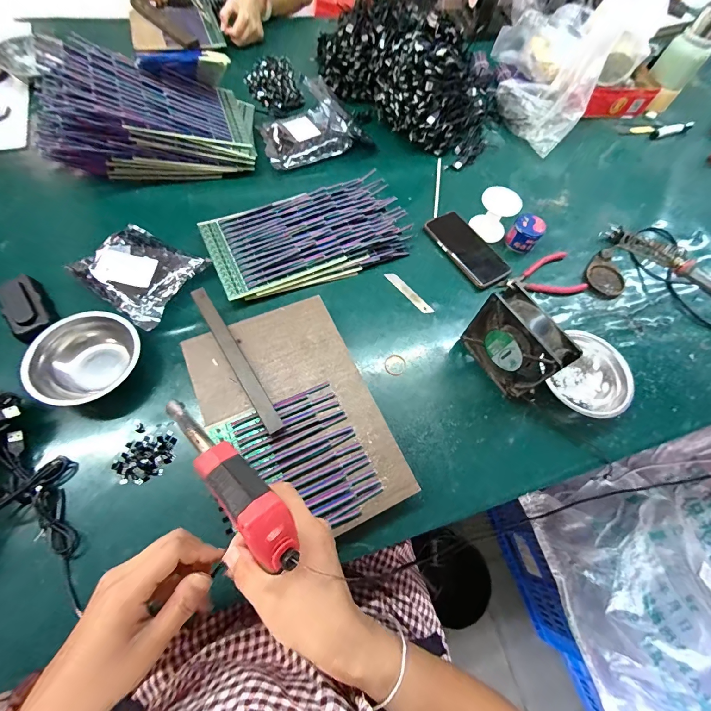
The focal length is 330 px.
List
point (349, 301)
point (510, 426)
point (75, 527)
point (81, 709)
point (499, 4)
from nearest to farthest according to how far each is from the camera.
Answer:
point (81, 709)
point (75, 527)
point (510, 426)
point (349, 301)
point (499, 4)

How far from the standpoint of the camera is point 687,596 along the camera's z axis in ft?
2.13

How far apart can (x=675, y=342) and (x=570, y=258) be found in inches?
8.42

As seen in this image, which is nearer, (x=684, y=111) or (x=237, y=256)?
(x=237, y=256)

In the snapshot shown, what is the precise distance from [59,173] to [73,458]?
1.682 feet

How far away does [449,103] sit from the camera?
0.66 meters

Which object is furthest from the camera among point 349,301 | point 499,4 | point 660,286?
point 499,4

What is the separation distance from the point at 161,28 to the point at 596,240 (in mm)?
1076

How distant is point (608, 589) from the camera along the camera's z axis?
64.0 centimetres

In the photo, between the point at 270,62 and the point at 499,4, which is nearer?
the point at 270,62

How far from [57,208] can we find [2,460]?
0.45m

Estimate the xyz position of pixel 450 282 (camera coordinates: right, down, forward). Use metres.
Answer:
(0.162, -0.124, 0.564)

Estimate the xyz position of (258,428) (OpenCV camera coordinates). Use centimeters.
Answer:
(-11.7, 8.8, 39.8)

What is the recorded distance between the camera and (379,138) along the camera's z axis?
0.73m

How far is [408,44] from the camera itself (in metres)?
0.60

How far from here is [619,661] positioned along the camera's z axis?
621 mm

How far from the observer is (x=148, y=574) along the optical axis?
0.23 meters

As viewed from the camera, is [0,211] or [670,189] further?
[670,189]

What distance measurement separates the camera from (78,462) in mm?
395

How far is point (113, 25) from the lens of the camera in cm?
75.2

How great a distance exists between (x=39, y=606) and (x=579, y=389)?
0.69 m

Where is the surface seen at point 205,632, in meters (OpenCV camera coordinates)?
(-0.180, 0.331, 0.396)

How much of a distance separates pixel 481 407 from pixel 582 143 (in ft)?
2.42
